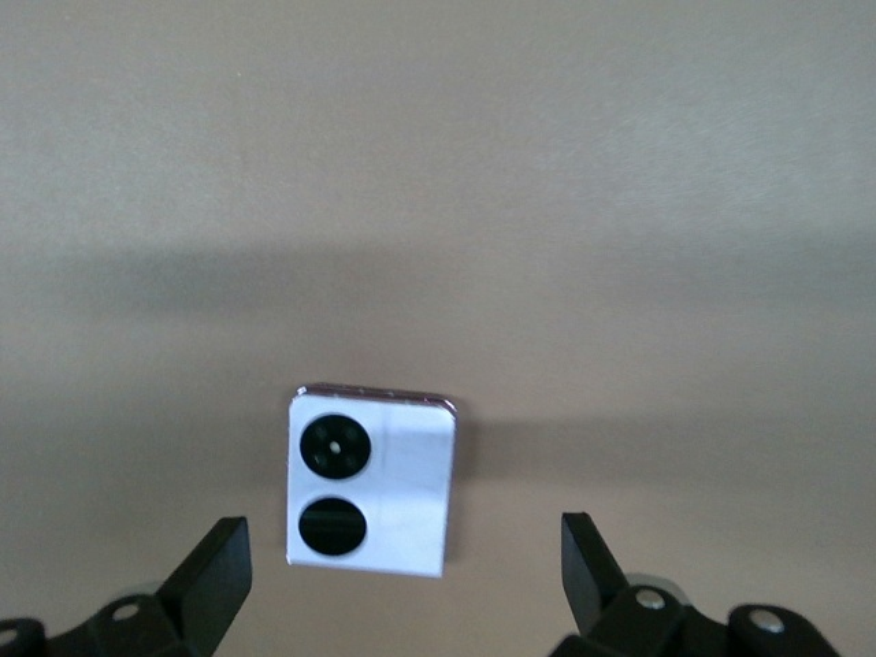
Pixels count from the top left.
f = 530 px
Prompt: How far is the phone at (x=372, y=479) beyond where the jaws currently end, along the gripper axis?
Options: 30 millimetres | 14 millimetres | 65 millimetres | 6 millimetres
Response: 65 millimetres

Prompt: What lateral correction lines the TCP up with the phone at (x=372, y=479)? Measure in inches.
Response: Left: 0.7 inches.

